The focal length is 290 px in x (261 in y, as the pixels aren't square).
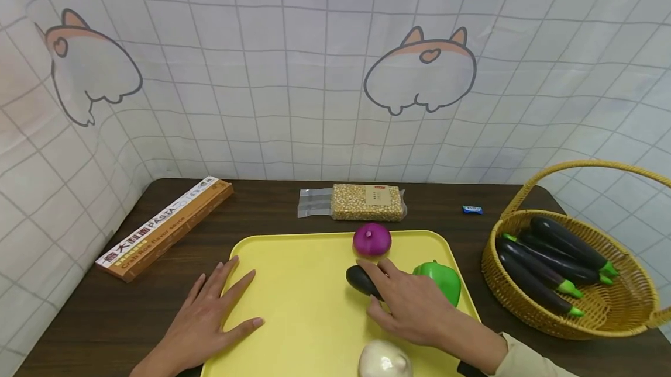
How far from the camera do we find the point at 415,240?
23.54 inches

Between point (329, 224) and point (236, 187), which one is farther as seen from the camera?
point (236, 187)

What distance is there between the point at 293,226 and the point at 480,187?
47.9 centimetres

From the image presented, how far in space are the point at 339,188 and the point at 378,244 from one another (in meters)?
0.188

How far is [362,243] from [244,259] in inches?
8.97

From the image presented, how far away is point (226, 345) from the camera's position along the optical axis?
44.0 centimetres

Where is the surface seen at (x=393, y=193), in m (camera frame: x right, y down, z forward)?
(0.135, 0.012, 0.673)

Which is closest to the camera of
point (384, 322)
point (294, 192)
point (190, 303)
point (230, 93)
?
point (384, 322)

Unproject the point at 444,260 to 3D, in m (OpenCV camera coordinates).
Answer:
(0.213, 0.156, 0.567)

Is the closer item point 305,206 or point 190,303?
point 190,303

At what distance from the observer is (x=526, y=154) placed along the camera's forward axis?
676 mm

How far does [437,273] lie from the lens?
0.485m

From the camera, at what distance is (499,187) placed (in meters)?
0.731

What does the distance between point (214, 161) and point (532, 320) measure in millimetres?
724

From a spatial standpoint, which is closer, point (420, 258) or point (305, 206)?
point (420, 258)

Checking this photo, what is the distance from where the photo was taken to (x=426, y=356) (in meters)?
0.437

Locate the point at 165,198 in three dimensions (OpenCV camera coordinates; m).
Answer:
(-0.385, 0.026, 0.674)

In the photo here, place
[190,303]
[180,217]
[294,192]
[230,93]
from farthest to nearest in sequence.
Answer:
1. [294,192]
2. [180,217]
3. [230,93]
4. [190,303]

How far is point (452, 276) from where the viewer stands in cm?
48.6

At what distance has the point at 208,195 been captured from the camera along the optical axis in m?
0.656

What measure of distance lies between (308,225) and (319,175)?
16.1 cm

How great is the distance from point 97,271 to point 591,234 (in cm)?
93.9

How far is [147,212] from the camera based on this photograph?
2.095 feet
